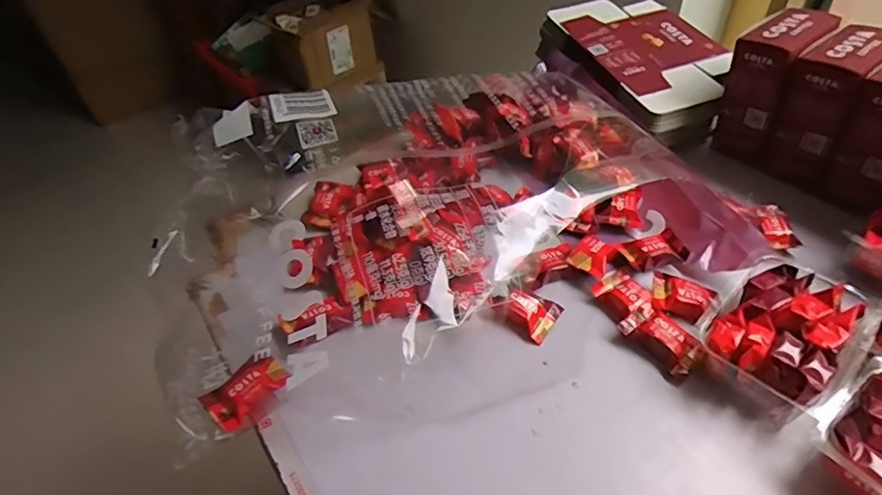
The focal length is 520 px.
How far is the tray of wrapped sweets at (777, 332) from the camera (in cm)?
38.1
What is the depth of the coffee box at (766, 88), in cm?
53.0
